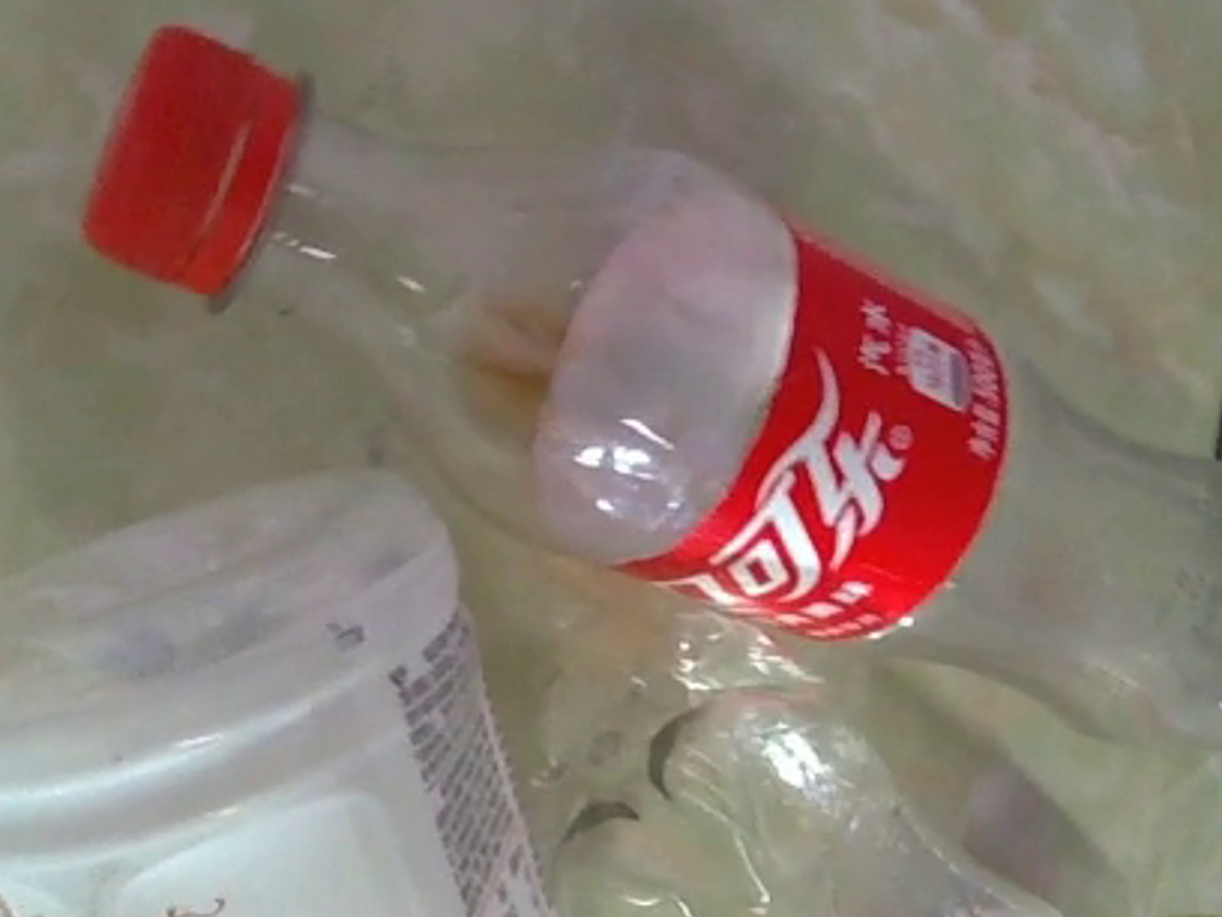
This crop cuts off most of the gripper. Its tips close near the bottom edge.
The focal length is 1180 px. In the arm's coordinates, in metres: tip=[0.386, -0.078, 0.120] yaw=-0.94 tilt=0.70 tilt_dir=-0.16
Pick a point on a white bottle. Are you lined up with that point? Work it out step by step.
White bottle: pixel (208, 756)
Spot straight below the gripper: (371, 795)
Gap right in the image ~ -0.017 m
Gap up in the image ~ 0.005 m
Image right, in the arm's axes = (cos(yaw), sin(yaw)) = (cos(-0.94), sin(-0.94)) = (0.590, -0.808)
Image up, in the arm's axes = (-sin(yaw), cos(yaw)) = (0.808, 0.590)
Move = gap right * image right + gap up * image up = -0.017 * (0.590, -0.808) + 0.005 * (0.808, 0.590) = (-0.006, 0.017) m
New position = tip + move = (0.386, -0.078) + (-0.006, 0.017) = (0.380, -0.061) m
Length of the move = sqrt((-0.006)**2 + 0.017**2) = 0.018 m
Lined up (within 0.02 m)? 0.018 < 0.02, so yes
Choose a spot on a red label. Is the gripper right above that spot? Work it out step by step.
Red label: pixel (852, 510)
Spot straight below the gripper: (371, 795)
Gap right in the image ~ 0.074 m
Gap up in the image ~ 0.030 m
Image right, in the arm's axes = (cos(yaw), sin(yaw)) = (cos(-0.94), sin(-0.94)) = (0.590, -0.808)
Image up, in the arm's axes = (-sin(yaw), cos(yaw)) = (0.808, 0.590)
Move = gap right * image right + gap up * image up = 0.074 * (0.590, -0.808) + 0.030 * (0.808, 0.590) = (0.068, -0.042) m
New position = tip + move = (0.386, -0.078) + (0.068, -0.042) = (0.454, -0.120) m
Length of the move = sqrt(0.068**2 + (-0.042)**2) = 0.080 m
Lined up (within 0.02 m)? 0.080 >= 0.02, so no
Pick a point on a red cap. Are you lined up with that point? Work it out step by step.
Red cap: pixel (193, 160)
Spot straight below the gripper: (371, 795)
Gap right in the image ~ -0.014 m
Gap up in the image ~ 0.070 m
Image right, in the arm's axes = (cos(yaw), sin(yaw)) = (cos(-0.94), sin(-0.94)) = (0.590, -0.808)
Image up, in the arm's axes = (-sin(yaw), cos(yaw)) = (0.808, 0.590)
Move = gap right * image right + gap up * image up = -0.014 * (0.590, -0.808) + 0.070 * (0.808, 0.590) = (0.048, 0.053) m
New position = tip + move = (0.386, -0.078) + (0.048, 0.053) = (0.434, -0.025) m
Length of the move = sqrt(0.048**2 + 0.053**2) = 0.072 m
Lined up (within 0.02 m)? 0.072 >= 0.02, so no
